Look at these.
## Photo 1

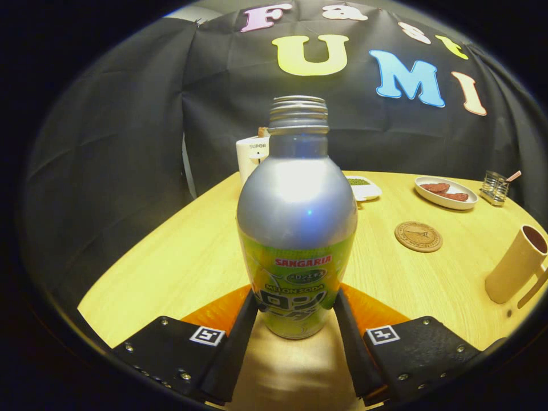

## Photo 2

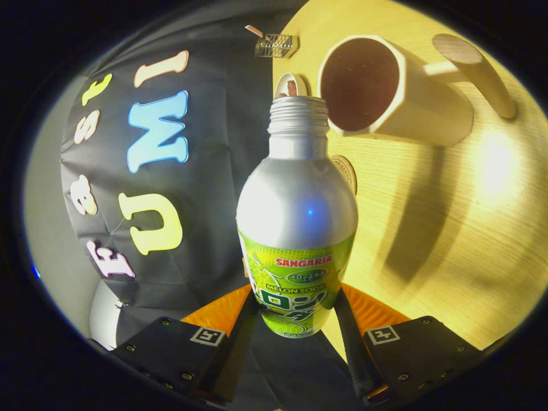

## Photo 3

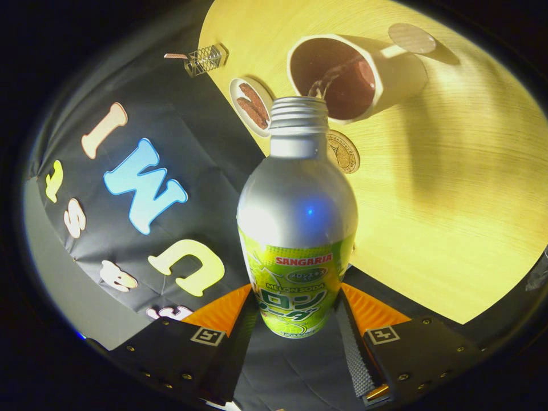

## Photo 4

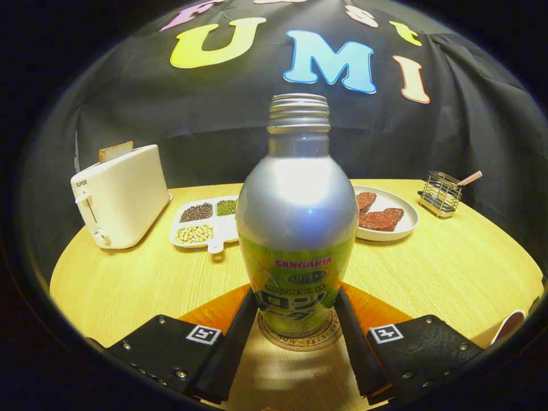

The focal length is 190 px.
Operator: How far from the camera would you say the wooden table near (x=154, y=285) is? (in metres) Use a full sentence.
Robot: Seen from the camera, the wooden table near (x=154, y=285) lies at a depth of 0.199 meters.
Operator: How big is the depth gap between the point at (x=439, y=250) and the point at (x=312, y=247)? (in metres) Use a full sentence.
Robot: The depth gap between the point at (x=312, y=247) and the farther point at (x=439, y=250) is 0.135 meters.
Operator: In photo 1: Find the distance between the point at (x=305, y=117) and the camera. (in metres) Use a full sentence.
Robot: Measured from the camera, the point at (x=305, y=117) is 0.074 meters away.
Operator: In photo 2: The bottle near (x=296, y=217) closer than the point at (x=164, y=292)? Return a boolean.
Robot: true
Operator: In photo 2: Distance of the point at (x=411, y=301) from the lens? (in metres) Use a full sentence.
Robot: In camera coordinates, the point at (x=411, y=301) has a depth of 0.160 meters.
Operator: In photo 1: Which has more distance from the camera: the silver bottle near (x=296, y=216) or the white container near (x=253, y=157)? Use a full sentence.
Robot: Between the silver bottle near (x=296, y=216) and the white container near (x=253, y=157), the one that lies farther from the camera is the white container.
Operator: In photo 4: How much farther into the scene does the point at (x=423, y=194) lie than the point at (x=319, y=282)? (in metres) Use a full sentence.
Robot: The additional distance from the camera to the point at (x=423, y=194), beyond the point at (x=319, y=282), is 0.273 meters.
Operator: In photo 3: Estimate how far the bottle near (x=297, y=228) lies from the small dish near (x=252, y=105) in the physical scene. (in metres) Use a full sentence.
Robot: The vector from the small dish near (x=252, y=105) to the bottle near (x=297, y=228) has a length of 0.476 meters.
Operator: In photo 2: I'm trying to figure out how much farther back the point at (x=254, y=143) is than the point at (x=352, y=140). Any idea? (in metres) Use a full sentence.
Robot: With the point at (x=352, y=140) set to zero depth, the point at (x=254, y=143) sits at 0.438 meters.
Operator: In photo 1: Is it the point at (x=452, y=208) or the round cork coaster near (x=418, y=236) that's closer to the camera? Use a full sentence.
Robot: Weighing the point at (x=452, y=208) against the round cork coaster near (x=418, y=236) for camera distance, the nearer is the round cork coaster near (x=418, y=236).
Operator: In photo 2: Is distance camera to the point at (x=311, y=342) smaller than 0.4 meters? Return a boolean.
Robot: false
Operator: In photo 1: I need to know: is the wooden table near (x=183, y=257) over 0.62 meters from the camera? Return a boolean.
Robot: false
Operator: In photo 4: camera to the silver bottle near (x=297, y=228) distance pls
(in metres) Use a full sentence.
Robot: The scene depth at the silver bottle near (x=297, y=228) is 0.072 meters.
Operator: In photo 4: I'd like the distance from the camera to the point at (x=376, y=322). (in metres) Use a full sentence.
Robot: Seen from the camera, the point at (x=376, y=322) lies at a depth of 0.071 meters.
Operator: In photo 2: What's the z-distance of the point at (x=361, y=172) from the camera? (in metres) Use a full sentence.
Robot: The distance from the camera to the point at (x=361, y=172) is 0.252 meters.
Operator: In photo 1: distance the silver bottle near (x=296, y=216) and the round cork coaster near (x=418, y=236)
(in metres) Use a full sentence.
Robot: From the silver bottle near (x=296, y=216) to the round cork coaster near (x=418, y=236) it is 0.300 meters.
